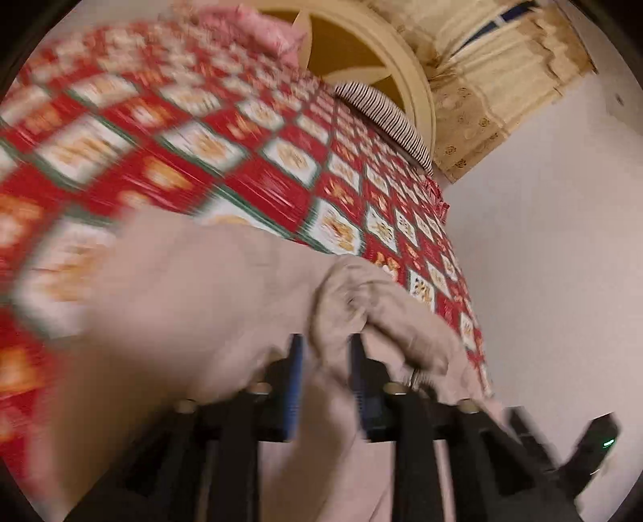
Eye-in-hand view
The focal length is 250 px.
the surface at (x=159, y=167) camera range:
6.2 inches
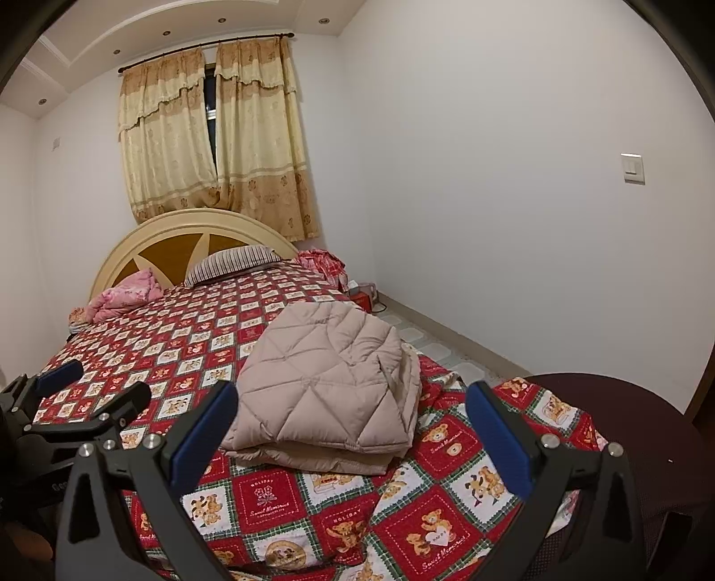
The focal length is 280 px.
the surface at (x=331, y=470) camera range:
12.2 inches
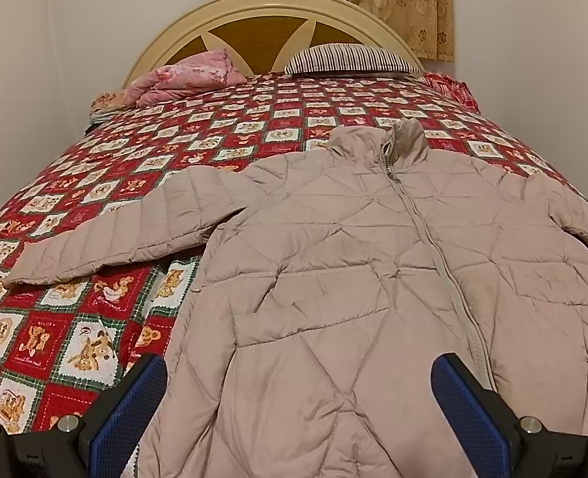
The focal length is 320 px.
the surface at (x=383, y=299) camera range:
9.3 inches
